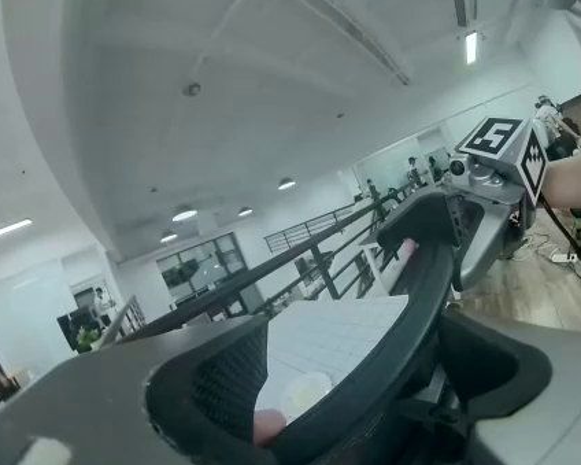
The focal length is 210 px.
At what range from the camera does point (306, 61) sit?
8.559 ft

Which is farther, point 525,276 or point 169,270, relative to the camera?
point 169,270

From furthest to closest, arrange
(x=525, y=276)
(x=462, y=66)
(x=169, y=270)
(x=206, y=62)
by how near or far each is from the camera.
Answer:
1. (x=169, y=270)
2. (x=462, y=66)
3. (x=206, y=62)
4. (x=525, y=276)

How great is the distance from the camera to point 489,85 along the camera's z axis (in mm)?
2555

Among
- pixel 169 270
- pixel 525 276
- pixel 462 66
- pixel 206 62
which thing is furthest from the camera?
pixel 169 270

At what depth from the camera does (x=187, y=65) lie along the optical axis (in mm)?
2044

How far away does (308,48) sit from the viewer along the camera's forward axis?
7.705 ft

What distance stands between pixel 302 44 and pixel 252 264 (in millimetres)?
5544

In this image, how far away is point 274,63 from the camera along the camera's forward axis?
2522 millimetres

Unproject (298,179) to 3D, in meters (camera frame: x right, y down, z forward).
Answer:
(0.181, -1.484, 5.682)

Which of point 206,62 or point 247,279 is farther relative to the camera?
point 206,62

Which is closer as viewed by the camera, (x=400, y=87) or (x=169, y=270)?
(x=400, y=87)

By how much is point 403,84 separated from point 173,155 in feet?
17.647

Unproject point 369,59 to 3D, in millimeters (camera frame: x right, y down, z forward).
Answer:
(1259, -3115, 2773)

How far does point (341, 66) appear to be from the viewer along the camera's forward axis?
2889 millimetres

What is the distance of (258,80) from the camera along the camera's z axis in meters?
2.783

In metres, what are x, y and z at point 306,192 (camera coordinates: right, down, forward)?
(0.437, -1.149, 5.942)

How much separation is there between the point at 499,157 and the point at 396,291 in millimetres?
2405

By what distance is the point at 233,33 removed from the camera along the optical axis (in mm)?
1820

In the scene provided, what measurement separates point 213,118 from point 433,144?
4.918 meters

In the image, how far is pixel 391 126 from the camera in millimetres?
4325

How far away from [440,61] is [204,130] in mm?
5277

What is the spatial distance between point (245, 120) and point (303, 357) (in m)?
4.060
